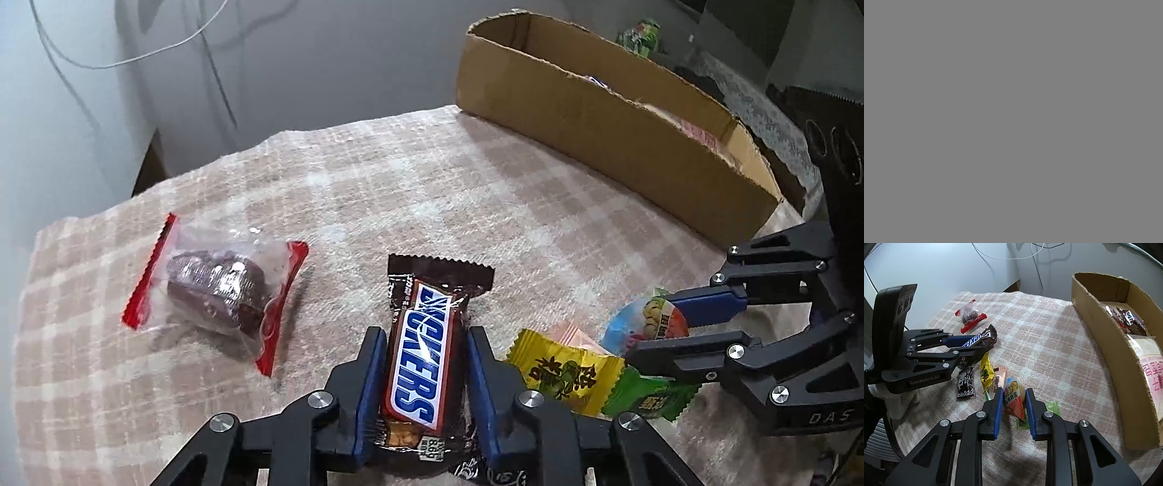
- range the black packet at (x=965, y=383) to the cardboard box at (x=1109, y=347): 17.7 cm
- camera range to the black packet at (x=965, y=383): 14.5 cm
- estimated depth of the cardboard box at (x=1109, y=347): 9.8 cm
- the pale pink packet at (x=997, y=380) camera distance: 12.9 cm
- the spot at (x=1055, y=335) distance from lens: 15.8 cm
